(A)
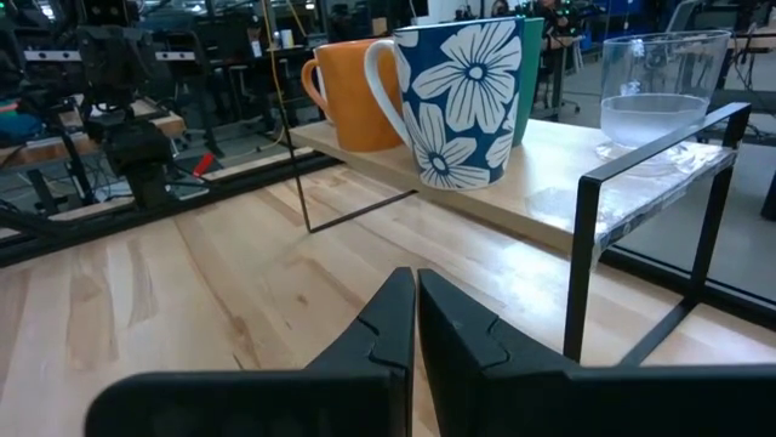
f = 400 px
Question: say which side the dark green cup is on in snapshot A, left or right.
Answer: Right.

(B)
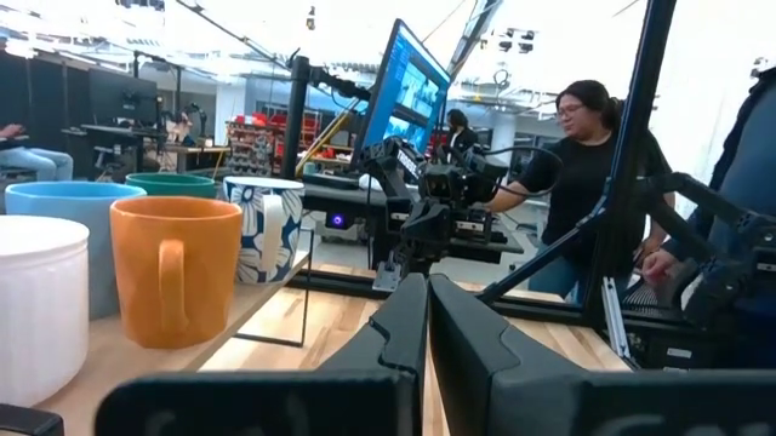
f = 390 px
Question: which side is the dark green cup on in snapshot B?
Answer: Left.

